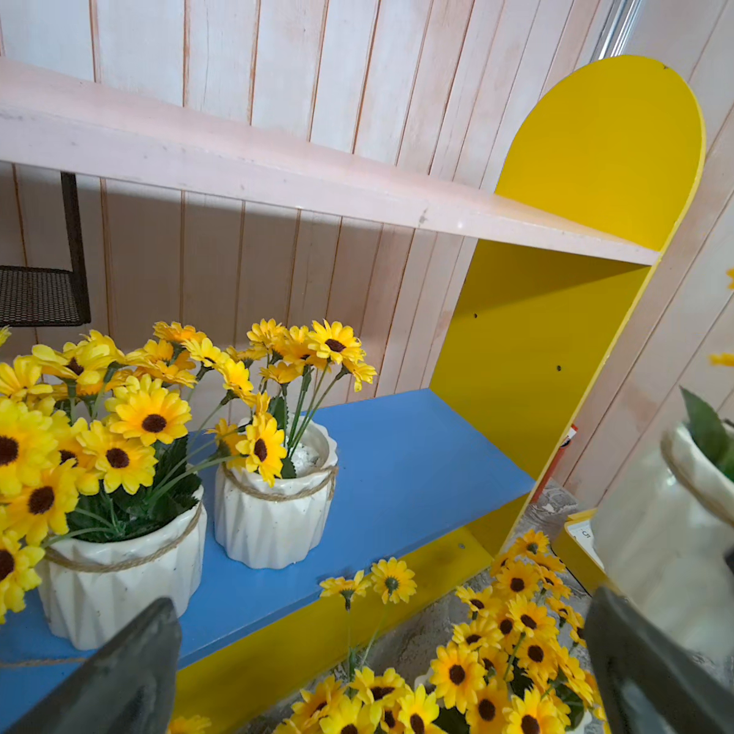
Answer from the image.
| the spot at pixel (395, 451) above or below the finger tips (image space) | Above |
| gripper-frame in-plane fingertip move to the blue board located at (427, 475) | Right 4.8 centimeters, down 20.2 centimeters |
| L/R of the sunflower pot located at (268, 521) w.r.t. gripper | Left |
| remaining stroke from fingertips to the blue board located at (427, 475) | 28.8 centimeters |
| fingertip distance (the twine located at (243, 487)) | 20.9 centimeters |
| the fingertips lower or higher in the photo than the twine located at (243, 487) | Lower |
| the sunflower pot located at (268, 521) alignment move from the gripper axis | Left 7.9 centimeters, down 12.5 centimeters |
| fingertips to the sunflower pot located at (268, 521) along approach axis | 15.0 centimeters |
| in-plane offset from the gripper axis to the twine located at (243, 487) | Left 9.4 centimeters, down 10.2 centimeters |
